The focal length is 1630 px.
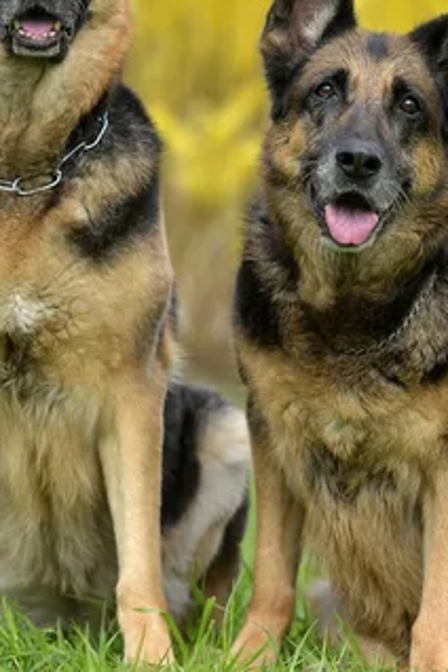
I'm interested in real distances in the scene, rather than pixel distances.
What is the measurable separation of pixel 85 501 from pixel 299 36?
1457mm

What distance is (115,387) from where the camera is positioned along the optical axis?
4460mm

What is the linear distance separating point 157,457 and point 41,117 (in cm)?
100

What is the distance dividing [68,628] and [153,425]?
2.61 feet

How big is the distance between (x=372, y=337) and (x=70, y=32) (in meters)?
1.18

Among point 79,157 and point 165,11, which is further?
point 165,11

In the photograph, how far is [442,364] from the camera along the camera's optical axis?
4345 millimetres

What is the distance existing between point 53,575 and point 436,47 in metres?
1.90

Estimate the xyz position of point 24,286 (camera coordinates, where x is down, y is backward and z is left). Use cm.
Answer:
(-13, -433, 53)

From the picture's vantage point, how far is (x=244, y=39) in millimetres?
14091

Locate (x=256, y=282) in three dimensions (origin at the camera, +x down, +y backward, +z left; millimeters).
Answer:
(-150, -4550, -91)

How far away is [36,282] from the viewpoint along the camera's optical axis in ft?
14.2

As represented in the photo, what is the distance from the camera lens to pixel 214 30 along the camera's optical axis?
14.2m

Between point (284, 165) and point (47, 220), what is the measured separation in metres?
0.66

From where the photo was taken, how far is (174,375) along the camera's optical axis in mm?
4971

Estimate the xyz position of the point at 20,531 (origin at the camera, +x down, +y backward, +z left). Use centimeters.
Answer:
(57, -478, 59)

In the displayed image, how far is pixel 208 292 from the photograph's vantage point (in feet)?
47.3

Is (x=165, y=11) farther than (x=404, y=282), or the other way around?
(x=165, y=11)

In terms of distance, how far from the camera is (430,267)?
4.46m

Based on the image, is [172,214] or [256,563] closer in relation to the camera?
[256,563]

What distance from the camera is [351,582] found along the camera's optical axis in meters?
4.65
